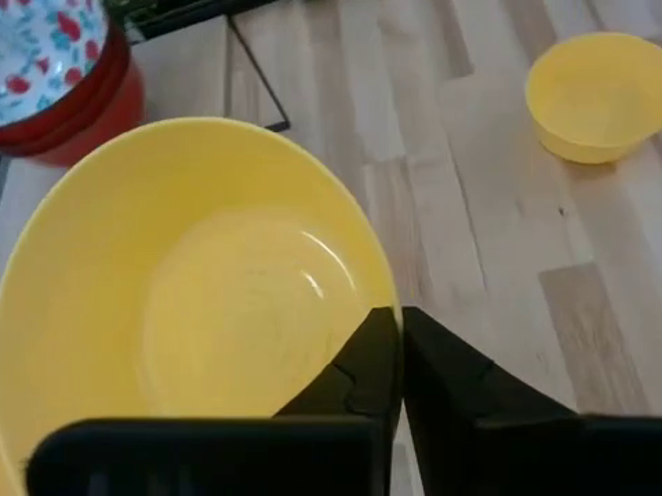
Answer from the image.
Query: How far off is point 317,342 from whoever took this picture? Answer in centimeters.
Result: about 15.4 cm
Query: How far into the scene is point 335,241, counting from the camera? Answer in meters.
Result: about 0.154 m
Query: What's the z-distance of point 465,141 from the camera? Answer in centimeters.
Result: about 42.9 cm
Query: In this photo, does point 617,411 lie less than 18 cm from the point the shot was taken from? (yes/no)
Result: no
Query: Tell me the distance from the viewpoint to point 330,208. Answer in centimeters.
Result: about 14.0 cm
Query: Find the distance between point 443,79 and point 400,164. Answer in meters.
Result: about 0.112 m
